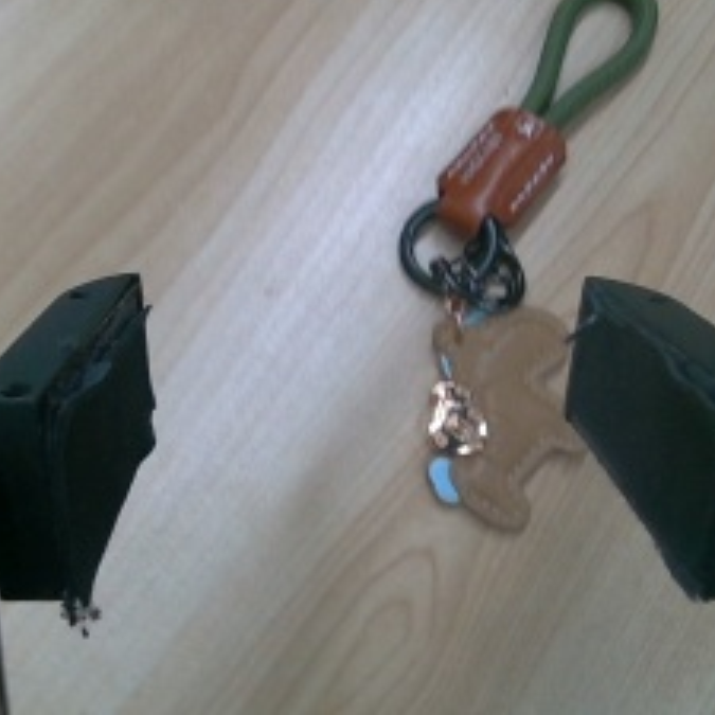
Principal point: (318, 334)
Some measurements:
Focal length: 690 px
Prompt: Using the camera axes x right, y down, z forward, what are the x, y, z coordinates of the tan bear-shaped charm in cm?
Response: 5.0, 0.6, 18.4

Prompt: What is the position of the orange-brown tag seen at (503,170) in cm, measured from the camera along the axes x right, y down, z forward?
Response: 5.1, -4.5, 19.0

